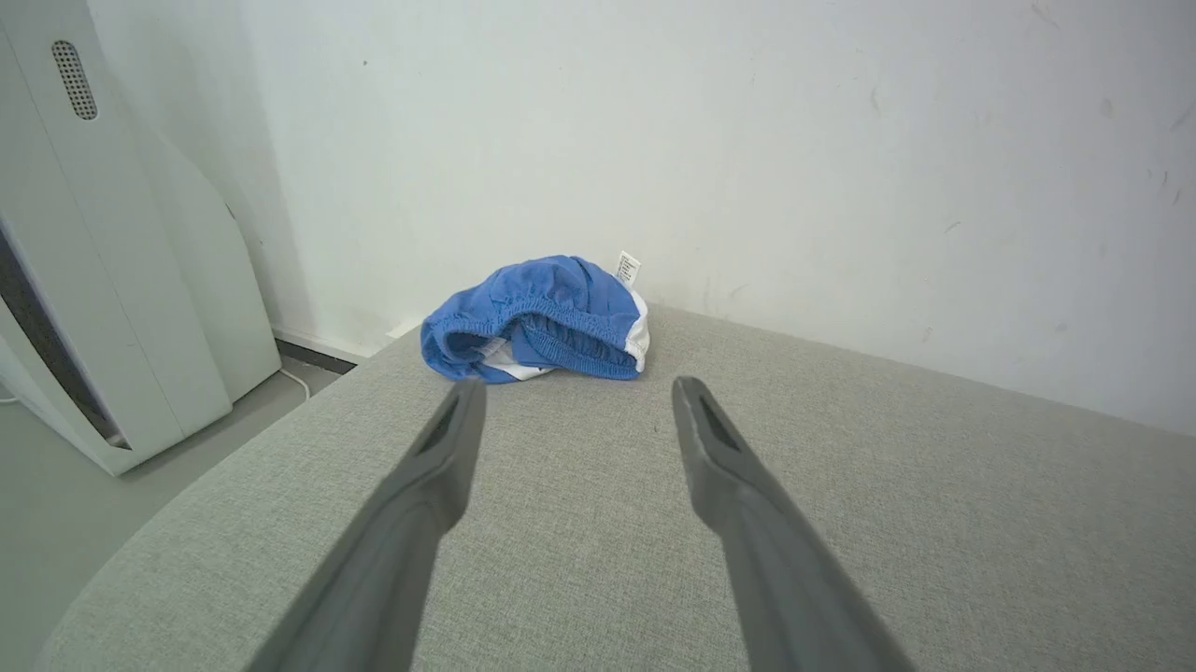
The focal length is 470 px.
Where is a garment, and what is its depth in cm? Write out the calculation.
Location: (536, 317)
Edge pixels: (424, 322), (648, 316)
Span in the image = √((648 - 424)² + (322 - 316)²) = 224 px
Actual span ≈ 17.8 cm
Distance from the camera = focal length × actual span / span in the image = 470 × 17.8 / 224 = 37.3 cm
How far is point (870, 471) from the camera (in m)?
0.292
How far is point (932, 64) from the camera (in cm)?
43.8
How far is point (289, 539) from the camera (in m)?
0.241
